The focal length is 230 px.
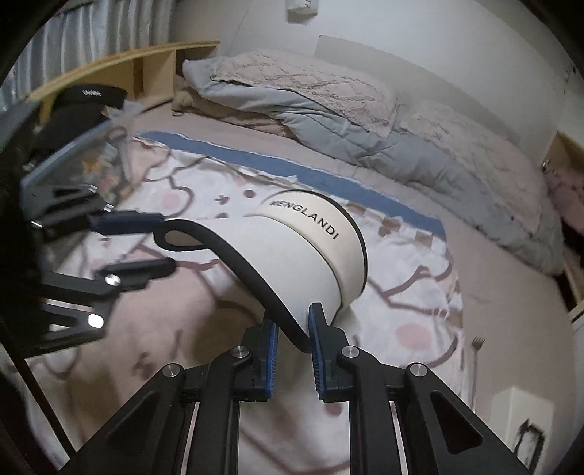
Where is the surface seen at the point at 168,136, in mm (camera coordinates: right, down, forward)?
(-377, -341, 538)

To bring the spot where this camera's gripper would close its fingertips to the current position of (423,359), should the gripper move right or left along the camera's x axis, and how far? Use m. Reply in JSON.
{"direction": "right", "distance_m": 0.186}

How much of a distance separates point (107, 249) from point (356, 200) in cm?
50.5

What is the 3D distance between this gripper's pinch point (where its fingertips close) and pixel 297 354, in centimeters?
15.5

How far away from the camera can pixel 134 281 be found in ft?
0.374

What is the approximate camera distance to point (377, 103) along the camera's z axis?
1.859ft

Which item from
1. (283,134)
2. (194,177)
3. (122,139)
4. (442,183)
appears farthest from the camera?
(283,134)

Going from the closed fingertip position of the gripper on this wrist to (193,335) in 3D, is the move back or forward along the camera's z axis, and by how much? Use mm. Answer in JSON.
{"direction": "forward", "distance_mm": 113}

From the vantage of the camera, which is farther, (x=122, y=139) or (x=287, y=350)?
(x=122, y=139)

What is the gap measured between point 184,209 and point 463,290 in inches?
23.35

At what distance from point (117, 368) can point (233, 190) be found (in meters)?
0.376

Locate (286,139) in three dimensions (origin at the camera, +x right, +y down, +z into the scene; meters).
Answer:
(-0.024, -0.360, 0.669)

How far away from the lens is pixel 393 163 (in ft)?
1.948

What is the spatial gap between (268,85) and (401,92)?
0.649m

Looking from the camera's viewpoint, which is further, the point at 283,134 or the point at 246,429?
the point at 283,134

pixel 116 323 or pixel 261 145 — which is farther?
pixel 261 145

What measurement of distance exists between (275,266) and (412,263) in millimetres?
345

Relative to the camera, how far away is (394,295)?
33.2 cm

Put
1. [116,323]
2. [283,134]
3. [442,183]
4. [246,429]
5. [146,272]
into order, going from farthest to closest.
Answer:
[283,134] → [442,183] → [116,323] → [246,429] → [146,272]

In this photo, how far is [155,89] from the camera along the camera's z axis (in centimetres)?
76.4

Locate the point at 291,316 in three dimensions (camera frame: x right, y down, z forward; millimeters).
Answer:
(-1, 31, 102)

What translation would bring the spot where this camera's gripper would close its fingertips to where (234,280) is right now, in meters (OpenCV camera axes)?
(-0.085, 0.006, 0.177)

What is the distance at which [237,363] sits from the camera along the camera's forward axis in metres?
0.071

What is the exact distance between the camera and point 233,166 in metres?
0.442

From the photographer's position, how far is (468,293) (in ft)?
1.223

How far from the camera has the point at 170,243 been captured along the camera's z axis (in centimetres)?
16.3

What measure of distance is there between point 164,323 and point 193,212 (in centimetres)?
21.5
